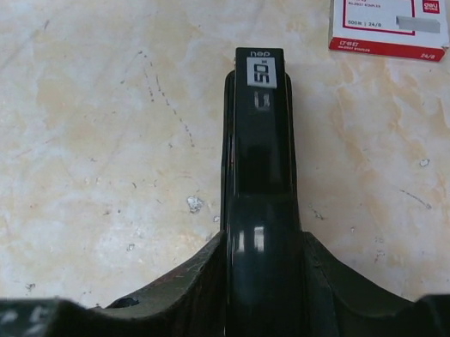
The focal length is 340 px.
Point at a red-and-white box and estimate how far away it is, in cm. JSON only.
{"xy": [401, 24], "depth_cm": 19.4}
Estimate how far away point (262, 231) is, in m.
0.119
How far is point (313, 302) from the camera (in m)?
0.106
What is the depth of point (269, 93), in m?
0.149
